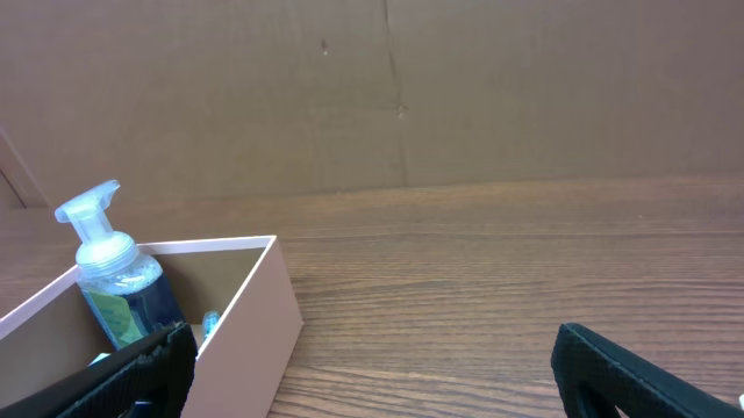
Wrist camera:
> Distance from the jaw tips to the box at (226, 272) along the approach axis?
8.9 inches
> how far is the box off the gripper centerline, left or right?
5.4 inches to the left
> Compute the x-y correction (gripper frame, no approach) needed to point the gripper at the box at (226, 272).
5.4 inches to the left; 5.2 inches down
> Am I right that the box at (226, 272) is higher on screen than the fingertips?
yes
